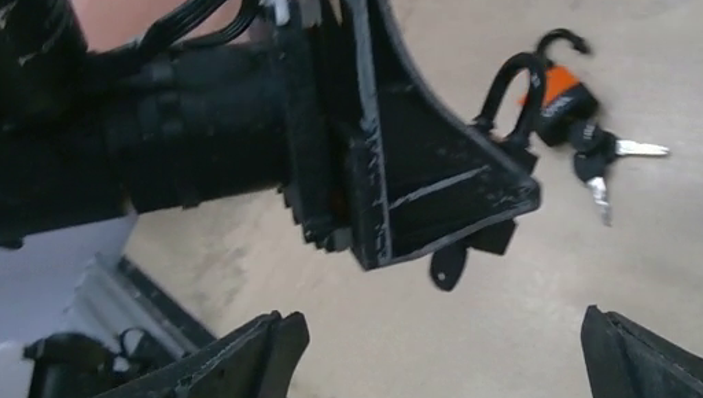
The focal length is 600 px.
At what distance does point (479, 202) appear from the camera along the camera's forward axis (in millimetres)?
236

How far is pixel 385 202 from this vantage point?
206 mm

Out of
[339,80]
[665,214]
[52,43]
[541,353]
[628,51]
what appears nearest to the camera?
[52,43]

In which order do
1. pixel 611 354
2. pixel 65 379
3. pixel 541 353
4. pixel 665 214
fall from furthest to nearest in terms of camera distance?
pixel 65 379 > pixel 541 353 > pixel 665 214 > pixel 611 354

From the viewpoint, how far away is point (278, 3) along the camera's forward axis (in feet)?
0.648

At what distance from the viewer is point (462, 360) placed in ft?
1.295

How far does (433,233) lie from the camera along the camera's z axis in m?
0.230

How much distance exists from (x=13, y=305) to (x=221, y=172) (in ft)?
2.218

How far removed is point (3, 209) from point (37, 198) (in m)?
0.010

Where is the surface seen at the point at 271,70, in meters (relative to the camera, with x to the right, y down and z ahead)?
(-0.027, -0.044, 0.212)

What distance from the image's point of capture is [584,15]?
0.416 m

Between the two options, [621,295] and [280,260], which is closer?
[621,295]

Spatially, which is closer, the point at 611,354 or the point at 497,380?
the point at 611,354

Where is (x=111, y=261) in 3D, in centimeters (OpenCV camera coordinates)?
(-29.0, 7.7, 78.8)

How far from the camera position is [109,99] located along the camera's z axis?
20.1 centimetres

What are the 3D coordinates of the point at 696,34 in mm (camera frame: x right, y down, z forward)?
(220, -106, 350)

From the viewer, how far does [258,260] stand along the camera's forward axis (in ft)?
1.916

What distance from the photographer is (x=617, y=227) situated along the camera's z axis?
0.347m

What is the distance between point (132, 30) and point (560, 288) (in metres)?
0.417

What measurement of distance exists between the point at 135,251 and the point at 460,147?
60.7cm

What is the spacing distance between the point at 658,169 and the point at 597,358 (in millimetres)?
260

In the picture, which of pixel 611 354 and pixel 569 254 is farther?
pixel 569 254

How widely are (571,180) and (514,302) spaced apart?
0.090 meters
